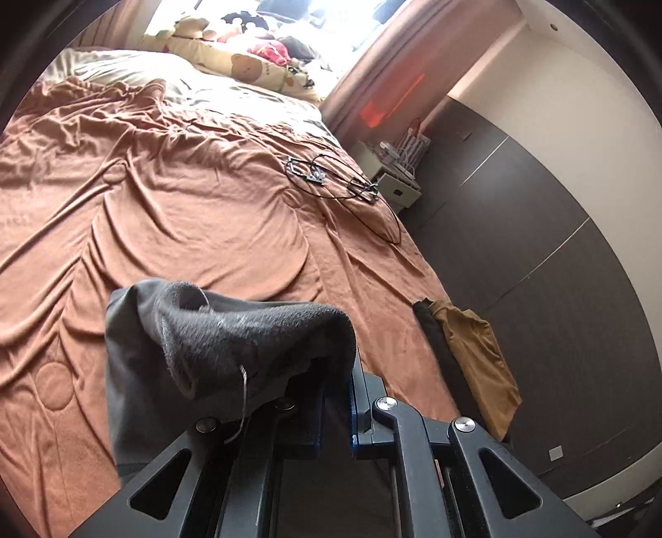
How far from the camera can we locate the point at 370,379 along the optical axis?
0.093 metres

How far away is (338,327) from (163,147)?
537 millimetres

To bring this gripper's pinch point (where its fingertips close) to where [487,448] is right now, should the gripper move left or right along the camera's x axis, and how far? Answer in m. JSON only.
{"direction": "right", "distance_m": 0.044}

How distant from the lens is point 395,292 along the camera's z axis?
0.556 metres

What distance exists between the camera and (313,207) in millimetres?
570

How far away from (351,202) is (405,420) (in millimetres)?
613

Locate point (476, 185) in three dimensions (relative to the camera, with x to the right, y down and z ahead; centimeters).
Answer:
(92.5, -65.4, 134.9)

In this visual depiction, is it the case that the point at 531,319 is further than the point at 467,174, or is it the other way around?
the point at 467,174

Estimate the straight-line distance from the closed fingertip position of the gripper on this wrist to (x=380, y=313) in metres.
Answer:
0.366

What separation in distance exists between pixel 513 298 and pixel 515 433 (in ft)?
2.745

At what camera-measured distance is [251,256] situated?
1.307 feet

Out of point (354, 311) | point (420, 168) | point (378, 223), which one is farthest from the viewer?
point (420, 168)

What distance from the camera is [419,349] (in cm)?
48.0

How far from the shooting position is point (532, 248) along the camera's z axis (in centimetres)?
109.3

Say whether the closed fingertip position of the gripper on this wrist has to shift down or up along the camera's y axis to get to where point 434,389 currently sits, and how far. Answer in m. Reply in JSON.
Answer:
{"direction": "down", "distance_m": 0.162}

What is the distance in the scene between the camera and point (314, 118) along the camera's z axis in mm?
1083

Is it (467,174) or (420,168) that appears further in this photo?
(420,168)

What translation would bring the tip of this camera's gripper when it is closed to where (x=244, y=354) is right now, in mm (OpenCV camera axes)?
(-27, -14, -56)

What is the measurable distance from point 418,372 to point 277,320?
42.5cm

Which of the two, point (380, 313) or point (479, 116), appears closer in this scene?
point (380, 313)

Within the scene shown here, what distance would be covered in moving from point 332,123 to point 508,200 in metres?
1.177

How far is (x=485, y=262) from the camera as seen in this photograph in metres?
1.327

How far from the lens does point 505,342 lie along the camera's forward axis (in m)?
1.203

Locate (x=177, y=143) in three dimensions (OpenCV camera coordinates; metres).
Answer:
(-0.325, -0.303, 0.400)

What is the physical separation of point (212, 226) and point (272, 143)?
413 mm

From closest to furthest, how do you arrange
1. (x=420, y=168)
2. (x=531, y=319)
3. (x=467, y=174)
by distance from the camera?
(x=531, y=319), (x=467, y=174), (x=420, y=168)

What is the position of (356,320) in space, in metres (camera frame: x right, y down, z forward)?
(0.040, 0.055, 0.428)
